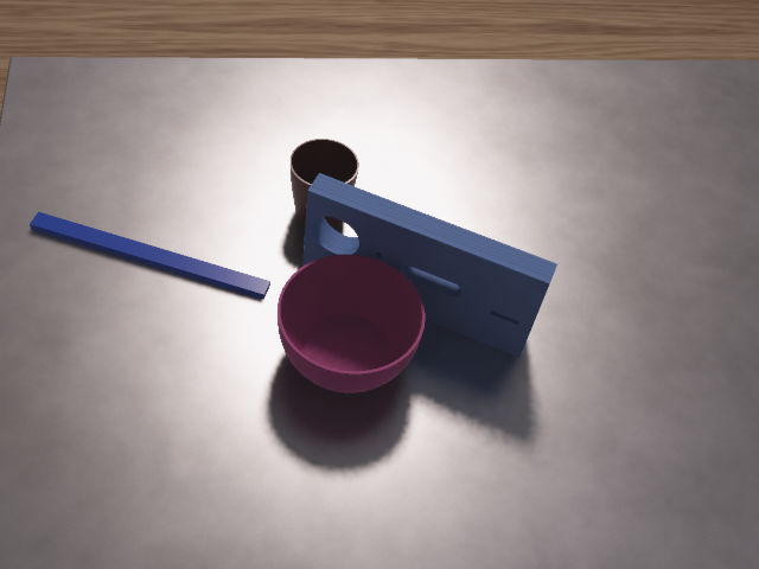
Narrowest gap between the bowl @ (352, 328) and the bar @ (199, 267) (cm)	4
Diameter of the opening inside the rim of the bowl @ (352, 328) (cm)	10
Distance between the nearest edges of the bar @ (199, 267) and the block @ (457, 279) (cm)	3
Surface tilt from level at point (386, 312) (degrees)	59
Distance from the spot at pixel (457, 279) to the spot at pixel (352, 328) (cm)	9
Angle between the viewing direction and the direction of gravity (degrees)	38
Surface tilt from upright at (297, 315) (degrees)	28
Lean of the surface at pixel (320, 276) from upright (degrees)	9
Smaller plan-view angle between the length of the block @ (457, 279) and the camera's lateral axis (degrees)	23
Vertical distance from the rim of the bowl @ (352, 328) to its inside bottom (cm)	5
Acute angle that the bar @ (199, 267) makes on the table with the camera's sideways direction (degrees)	16
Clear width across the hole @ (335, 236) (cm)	4
